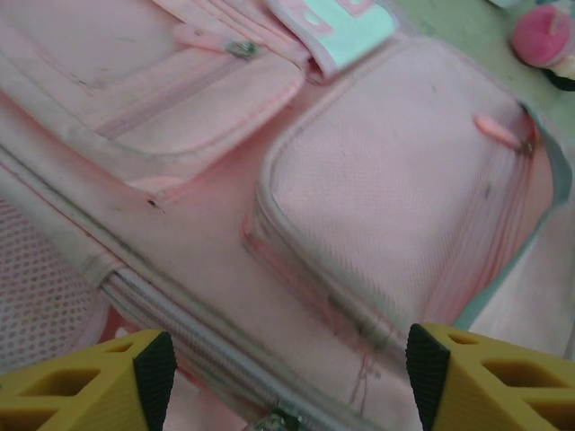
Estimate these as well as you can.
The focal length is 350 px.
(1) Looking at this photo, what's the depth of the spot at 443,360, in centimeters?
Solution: Close to 7.4cm.
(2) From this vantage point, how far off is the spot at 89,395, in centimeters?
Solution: Maybe 6.2cm.
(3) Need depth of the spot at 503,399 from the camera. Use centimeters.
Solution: The spot at 503,399 sits about 5.7cm away.
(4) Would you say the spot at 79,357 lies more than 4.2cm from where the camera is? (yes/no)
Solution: Yes
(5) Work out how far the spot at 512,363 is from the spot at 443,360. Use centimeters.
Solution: 1.3cm
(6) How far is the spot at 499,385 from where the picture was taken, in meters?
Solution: The camera is 0.061m from the spot at 499,385.
